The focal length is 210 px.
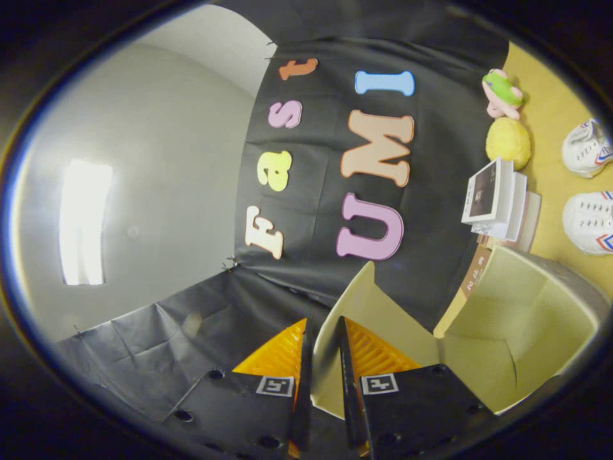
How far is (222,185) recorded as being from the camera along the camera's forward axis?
3.722ft

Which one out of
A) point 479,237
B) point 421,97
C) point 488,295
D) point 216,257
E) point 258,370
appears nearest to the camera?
point 258,370

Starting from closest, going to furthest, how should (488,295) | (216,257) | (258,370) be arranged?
(258,370) → (488,295) → (216,257)

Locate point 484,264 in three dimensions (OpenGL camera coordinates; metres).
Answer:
(0.467, -0.099, -0.398)

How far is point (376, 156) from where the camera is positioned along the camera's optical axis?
0.763 m

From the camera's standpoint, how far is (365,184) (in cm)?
80.4

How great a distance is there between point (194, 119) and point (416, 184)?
117.5 cm

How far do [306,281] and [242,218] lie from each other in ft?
1.665

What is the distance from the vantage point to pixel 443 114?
0.590 meters

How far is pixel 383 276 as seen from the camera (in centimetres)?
83.6

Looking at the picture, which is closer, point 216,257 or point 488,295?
point 488,295

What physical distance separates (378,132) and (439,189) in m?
0.361

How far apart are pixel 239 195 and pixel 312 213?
43.5cm

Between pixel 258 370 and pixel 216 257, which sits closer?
pixel 258 370

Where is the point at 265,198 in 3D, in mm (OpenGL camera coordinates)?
(-200, 178, -1006)

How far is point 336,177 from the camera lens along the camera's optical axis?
84.5 centimetres

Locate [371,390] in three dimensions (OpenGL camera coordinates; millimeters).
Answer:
(21, -65, -50)

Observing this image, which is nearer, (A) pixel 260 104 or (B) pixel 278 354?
(B) pixel 278 354

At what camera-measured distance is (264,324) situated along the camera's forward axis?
777 millimetres

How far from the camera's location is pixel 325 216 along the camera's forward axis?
90.0 cm

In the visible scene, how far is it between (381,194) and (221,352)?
951 mm

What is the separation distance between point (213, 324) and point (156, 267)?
518mm

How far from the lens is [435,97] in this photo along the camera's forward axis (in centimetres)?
57.5
